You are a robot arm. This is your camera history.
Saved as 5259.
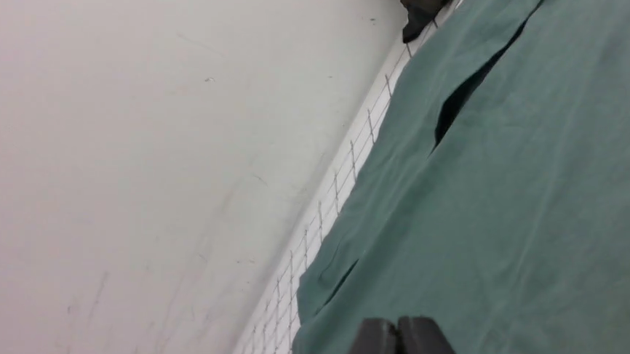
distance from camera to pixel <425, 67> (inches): 23.5
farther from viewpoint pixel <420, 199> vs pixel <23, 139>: pixel <23, 139>
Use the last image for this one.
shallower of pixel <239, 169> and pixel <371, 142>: pixel <371, 142>
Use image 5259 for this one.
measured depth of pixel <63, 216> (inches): 36.0
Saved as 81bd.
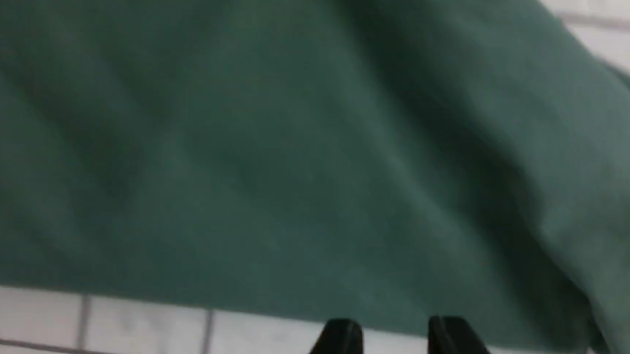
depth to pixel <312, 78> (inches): 9.3
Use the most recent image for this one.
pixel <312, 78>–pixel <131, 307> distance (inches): 4.2
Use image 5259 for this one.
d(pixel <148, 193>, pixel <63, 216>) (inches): 4.6
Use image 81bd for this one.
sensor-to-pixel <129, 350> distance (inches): 9.8
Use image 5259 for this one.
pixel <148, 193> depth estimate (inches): 35.6
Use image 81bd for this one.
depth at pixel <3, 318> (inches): 10.1
